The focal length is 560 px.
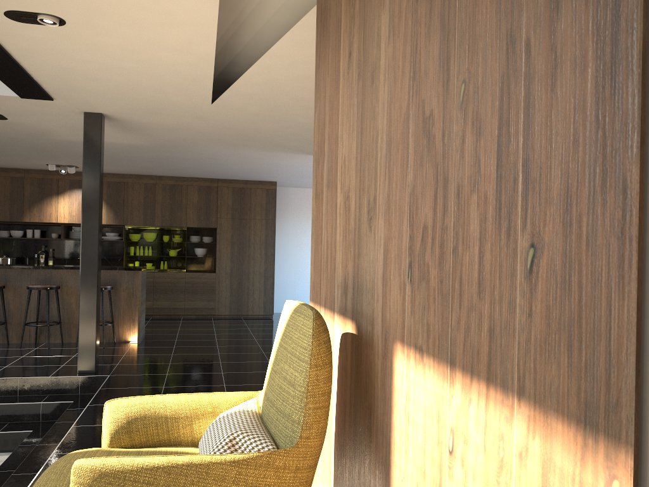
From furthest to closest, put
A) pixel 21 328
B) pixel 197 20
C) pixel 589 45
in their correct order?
pixel 21 328
pixel 197 20
pixel 589 45

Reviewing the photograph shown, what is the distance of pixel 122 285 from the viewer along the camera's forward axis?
7.77 meters

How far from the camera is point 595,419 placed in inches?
33.8

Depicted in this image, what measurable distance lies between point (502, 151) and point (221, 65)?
14.9 ft

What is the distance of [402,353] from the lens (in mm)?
1672

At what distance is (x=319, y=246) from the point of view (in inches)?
113

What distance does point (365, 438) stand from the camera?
6.62ft

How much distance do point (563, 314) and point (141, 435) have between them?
1855 mm

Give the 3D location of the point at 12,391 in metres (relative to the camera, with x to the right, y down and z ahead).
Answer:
(-3.06, 1.38, 5.51)

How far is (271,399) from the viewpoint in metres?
2.03

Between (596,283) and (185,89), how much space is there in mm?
4584

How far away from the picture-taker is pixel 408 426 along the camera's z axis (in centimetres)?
161

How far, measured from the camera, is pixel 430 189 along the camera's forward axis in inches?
58.9

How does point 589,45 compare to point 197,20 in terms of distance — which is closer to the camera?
point 589,45

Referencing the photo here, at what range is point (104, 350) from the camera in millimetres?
7119

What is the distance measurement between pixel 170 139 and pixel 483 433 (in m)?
6.61

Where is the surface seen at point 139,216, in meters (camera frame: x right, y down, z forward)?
(-3.49, -0.65, 10.58)

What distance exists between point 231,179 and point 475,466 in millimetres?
10113

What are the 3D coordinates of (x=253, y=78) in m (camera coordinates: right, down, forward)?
(-0.58, -1.40, 4.56)

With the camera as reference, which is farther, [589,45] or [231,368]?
[231,368]

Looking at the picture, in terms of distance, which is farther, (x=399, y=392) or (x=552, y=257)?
(x=399, y=392)

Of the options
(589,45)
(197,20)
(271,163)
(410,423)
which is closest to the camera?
(589,45)

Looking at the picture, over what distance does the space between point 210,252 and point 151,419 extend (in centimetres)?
953
